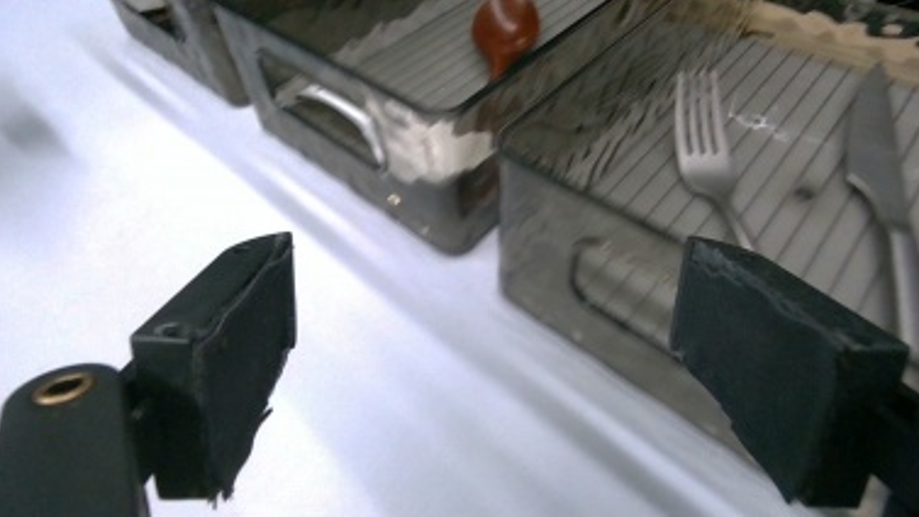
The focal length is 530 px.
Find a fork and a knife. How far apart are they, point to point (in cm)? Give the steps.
Fork: pixel (703, 145), depth ≈ 25.6 cm
Knife: pixel (883, 181), depth ≈ 23.4 cm
Offset across the image ≈ 7.2 cm
Depth offset = 25.6 − 23.4 = 2.2 cm
Distance = √(offset across the image² + depth offset²) = √(7.2² + 2.2²) = 7.5 cm
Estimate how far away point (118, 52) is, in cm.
37.0
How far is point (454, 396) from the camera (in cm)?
18.6
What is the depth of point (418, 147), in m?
0.19
